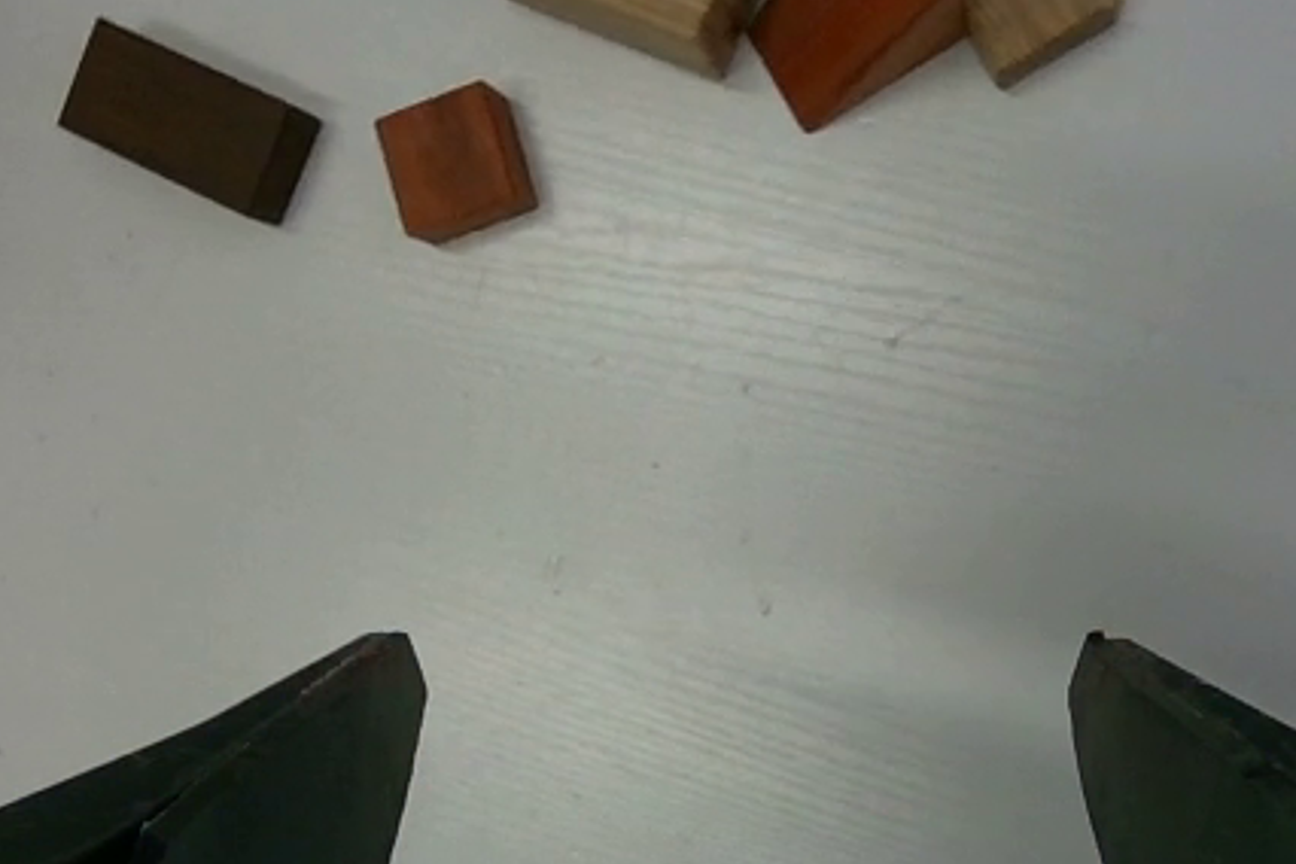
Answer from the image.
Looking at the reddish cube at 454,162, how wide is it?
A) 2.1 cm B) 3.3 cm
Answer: B
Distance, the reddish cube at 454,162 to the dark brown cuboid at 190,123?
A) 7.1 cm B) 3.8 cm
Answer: A
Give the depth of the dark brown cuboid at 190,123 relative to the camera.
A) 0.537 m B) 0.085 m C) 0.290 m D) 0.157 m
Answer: C
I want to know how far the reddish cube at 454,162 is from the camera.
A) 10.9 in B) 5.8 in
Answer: A
